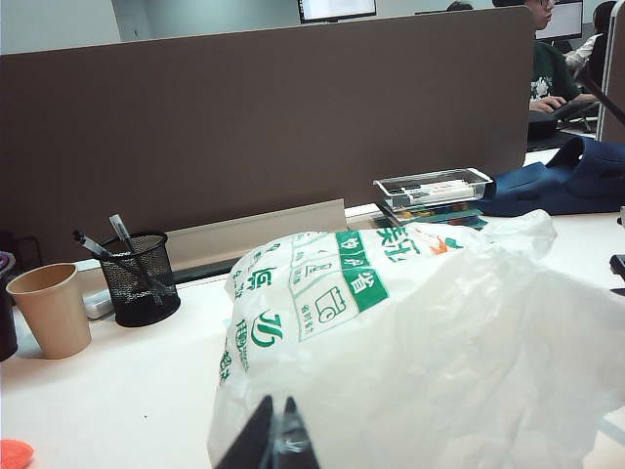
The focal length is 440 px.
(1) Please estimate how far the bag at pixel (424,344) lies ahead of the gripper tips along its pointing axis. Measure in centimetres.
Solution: It's 14.1cm.
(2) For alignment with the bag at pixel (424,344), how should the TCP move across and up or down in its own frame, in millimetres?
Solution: Move the gripper 71mm right and 110mm down.
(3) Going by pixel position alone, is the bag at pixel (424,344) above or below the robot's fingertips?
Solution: In the shot, the bag at pixel (424,344) is above the robot's fingertips.
